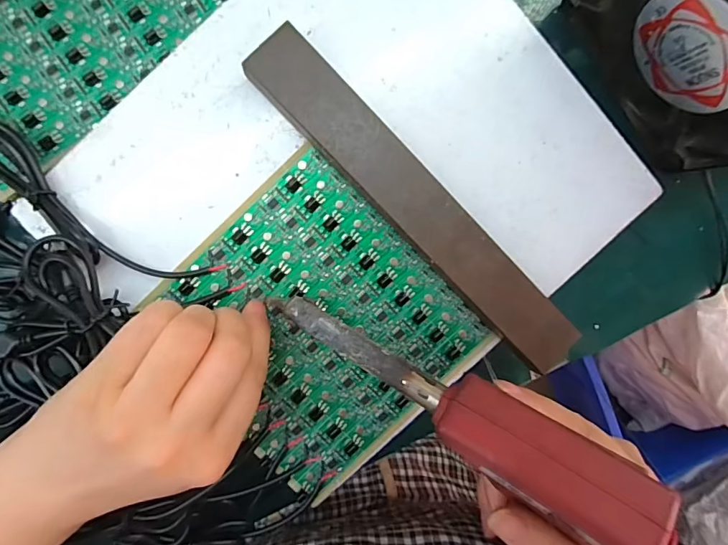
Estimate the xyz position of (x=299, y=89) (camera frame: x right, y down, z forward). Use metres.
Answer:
(-0.030, -0.085, 0.210)

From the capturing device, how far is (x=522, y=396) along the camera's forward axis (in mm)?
183

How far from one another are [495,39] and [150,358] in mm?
217

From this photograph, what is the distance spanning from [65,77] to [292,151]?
0.409ft

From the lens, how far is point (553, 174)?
0.237 meters

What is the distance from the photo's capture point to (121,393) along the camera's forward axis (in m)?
0.166

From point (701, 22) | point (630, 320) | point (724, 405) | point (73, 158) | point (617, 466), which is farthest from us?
point (724, 405)

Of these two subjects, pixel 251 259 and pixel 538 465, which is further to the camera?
pixel 251 259

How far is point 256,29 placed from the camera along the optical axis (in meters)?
0.221

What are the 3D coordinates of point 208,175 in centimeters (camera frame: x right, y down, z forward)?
(-7.8, -4.9, 22.8)

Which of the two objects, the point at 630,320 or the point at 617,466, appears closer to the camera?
the point at 617,466

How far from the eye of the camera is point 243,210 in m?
0.230

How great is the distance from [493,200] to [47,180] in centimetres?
22.4

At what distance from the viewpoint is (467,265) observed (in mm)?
223

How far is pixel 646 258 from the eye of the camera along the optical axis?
0.921 feet

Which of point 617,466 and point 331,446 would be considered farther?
point 331,446

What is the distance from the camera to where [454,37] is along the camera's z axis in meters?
0.227

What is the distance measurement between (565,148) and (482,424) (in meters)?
0.152

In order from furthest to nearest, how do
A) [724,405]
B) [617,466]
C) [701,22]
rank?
[724,405] → [701,22] → [617,466]

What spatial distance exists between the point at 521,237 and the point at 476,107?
0.234 feet

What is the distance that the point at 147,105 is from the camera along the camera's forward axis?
8.75 inches

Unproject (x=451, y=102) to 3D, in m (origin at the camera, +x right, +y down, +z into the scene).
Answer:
(0.045, -0.087, 0.231)

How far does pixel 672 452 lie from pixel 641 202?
3.193ft
